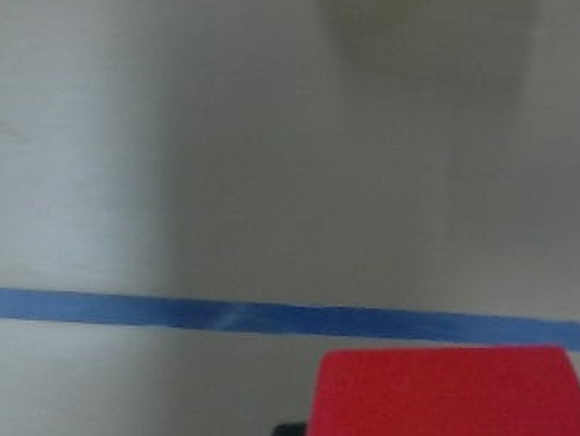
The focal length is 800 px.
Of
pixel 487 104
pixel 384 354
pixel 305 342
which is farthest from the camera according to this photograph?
pixel 305 342

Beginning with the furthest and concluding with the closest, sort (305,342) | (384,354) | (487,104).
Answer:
(305,342), (487,104), (384,354)

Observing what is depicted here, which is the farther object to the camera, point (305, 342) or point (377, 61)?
point (305, 342)

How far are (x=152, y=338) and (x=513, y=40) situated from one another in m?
0.14

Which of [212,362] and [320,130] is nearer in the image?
[320,130]

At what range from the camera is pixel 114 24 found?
0.772 ft

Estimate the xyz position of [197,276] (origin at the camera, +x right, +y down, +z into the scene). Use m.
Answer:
(-0.028, 0.018, 0.252)

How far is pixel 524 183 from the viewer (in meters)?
0.23

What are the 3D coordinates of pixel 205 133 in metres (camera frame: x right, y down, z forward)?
(-0.025, -0.025, 0.241)

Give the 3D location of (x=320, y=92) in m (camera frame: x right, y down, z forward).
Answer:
(0.009, -0.037, 0.234)

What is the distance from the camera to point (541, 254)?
240mm

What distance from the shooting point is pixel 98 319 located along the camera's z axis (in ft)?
0.85

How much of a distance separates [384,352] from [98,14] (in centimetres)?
13.8

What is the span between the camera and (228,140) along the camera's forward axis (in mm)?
240

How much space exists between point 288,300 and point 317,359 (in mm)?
21

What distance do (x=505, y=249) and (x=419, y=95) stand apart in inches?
2.14

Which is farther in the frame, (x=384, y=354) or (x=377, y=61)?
(x=377, y=61)

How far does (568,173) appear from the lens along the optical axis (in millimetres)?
233

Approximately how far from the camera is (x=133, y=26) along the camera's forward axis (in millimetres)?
235

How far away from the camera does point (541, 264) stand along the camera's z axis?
241 millimetres

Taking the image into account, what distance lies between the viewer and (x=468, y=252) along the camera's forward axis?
0.24 metres

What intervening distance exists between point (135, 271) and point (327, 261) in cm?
5.9

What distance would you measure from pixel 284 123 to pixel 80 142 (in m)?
0.06
